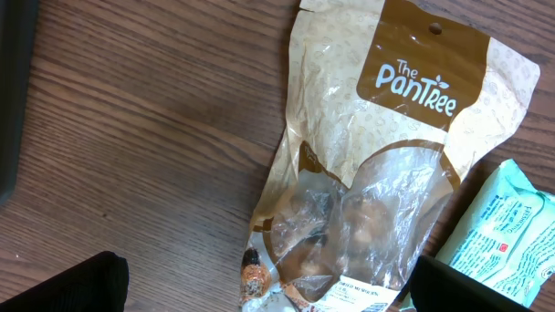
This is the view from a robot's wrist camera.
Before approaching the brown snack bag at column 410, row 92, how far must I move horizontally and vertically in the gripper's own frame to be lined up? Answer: Right 3.2 inches, up 1.5 inches
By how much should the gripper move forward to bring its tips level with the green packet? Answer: Approx. 3.0 inches
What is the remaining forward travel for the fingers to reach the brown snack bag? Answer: Approx. 3.5 inches
